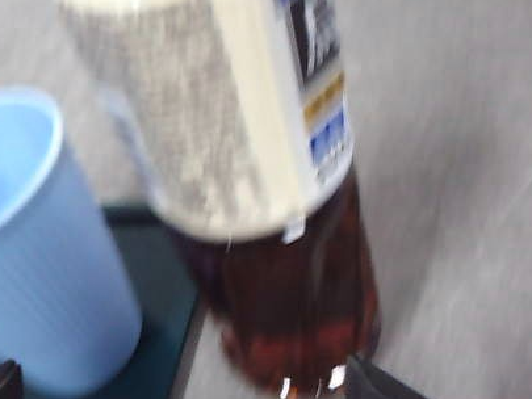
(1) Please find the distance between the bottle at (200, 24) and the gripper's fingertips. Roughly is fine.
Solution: Around 7 centimetres.
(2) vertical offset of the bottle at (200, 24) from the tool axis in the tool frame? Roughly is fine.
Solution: Up by 7 centimetres.
